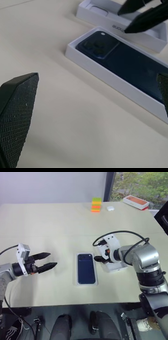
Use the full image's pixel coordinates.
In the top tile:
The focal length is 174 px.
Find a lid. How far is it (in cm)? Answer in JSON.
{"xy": [96, 2], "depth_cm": 38.7}
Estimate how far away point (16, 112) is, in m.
0.070
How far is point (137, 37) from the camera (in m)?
0.318
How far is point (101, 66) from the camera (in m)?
0.216
